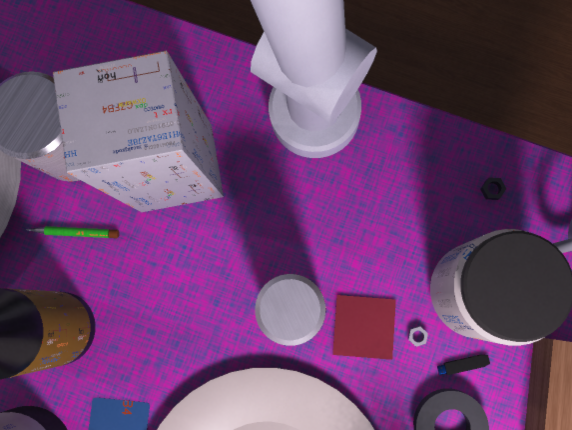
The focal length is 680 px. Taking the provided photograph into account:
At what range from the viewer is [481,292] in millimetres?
496

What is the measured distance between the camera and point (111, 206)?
662mm

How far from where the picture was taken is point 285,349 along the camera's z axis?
0.635 m

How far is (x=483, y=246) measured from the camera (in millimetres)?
501

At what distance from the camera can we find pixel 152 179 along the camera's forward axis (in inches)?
20.86

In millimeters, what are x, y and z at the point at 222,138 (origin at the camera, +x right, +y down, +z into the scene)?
(-62, -74, 665)

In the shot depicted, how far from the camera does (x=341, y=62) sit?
47.8 centimetres

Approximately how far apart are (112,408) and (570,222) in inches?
18.15

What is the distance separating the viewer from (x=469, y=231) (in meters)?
0.641

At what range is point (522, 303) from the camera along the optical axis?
49.4 cm

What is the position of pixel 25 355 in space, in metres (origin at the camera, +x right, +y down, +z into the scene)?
(-0.190, 0.102, 0.503)

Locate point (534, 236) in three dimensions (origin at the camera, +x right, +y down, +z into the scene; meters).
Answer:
(0.183, 0.016, 0.500)

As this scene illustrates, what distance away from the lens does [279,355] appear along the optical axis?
635 mm
